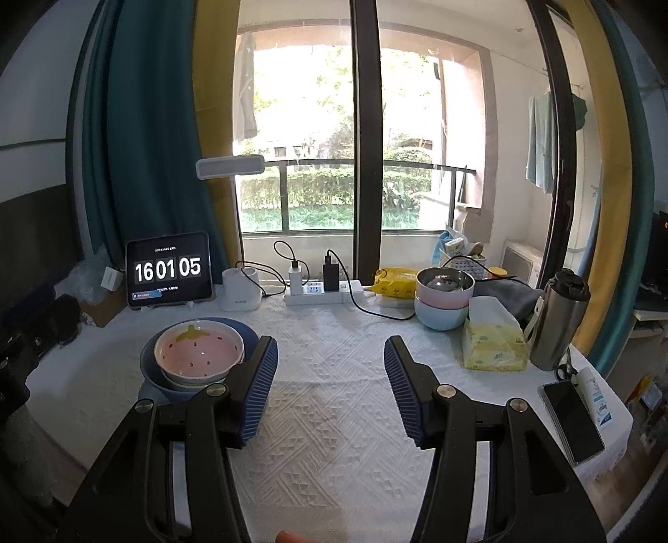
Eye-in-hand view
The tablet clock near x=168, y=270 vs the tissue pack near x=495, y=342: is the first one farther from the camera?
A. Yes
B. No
A
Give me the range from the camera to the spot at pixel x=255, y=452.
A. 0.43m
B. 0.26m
B
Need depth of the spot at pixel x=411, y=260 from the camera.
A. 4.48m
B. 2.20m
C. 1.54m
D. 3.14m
B
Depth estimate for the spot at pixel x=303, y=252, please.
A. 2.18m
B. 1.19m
A
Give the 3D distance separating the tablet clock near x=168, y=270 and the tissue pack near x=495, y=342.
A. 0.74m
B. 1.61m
A
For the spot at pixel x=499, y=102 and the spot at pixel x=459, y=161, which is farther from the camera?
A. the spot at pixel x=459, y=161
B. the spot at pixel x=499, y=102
A
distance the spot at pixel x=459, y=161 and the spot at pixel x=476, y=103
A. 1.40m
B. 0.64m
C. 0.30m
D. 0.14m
B
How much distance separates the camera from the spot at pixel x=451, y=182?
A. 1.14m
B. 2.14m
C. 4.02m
B
